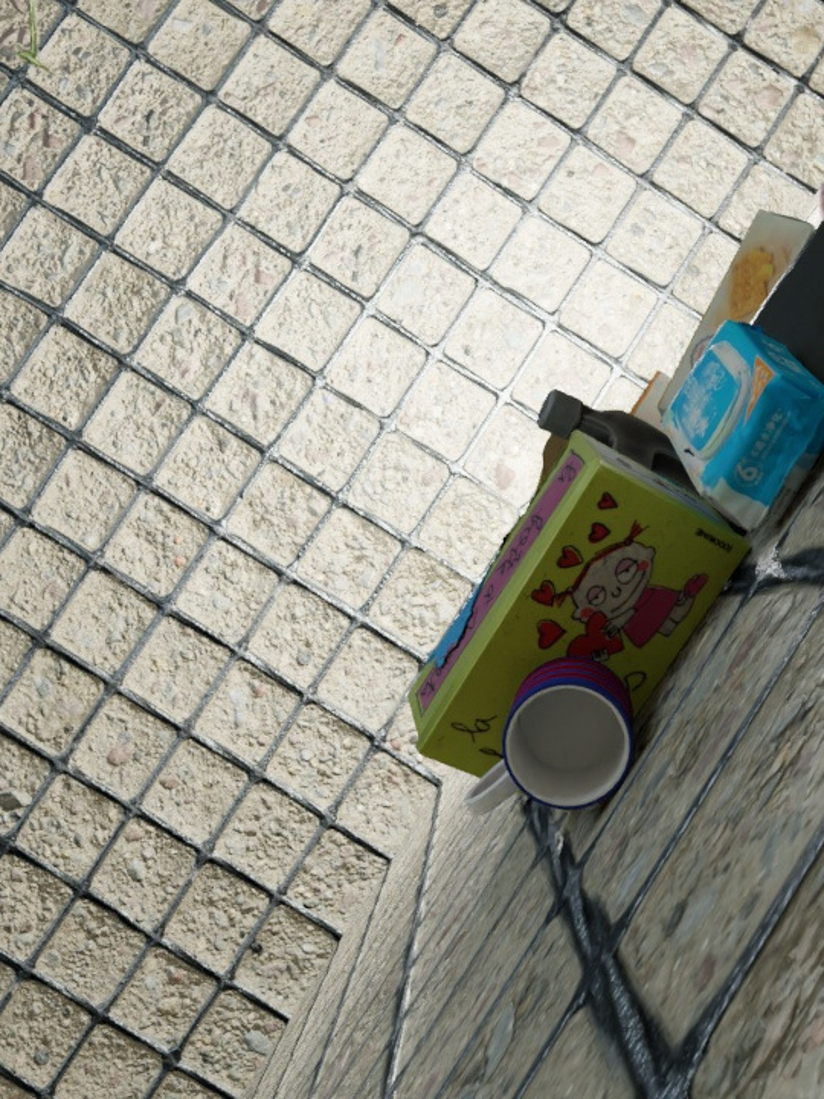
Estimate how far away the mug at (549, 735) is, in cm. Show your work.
Opposite edges: (469, 809), (617, 676)
Real span ≈ 11.8 cm
Span in the image = √((617 − 469)² + (809 − 676)²) = 199 px
Focal length ≈ 1400 px
Depth = focal length × real span ÷ span in the image = 1400 × 11.8 ÷ 199 = 83.0 cm
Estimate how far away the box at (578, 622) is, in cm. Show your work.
Opposite edges: (688, 493), (489, 802)
Real span ≈ 23.6 cm
Span in the image = √((688 − 489)² + (802 − 493)²) = 368 px
Depth = focal length × real span ÷ span in the image = 1400 × 23.6 ÷ 368 = 89.8 cm
